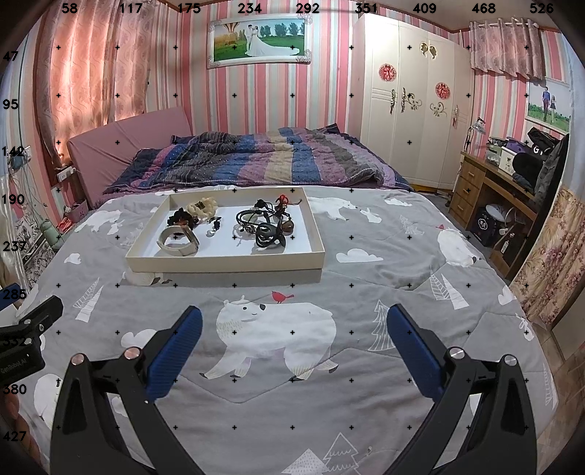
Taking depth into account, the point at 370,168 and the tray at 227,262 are 1.2 m apart.
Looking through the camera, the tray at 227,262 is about 0.3 m away.
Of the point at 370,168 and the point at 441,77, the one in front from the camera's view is the point at 370,168.
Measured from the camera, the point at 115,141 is 1.3 m away.
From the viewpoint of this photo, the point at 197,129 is 2.7 m away.
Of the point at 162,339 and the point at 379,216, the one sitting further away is the point at 379,216.
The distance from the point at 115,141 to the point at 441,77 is 3.5 m.
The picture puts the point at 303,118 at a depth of 2.7 m.
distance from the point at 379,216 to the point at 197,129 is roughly 3.1 m
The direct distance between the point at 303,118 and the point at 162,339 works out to 3.1 m.
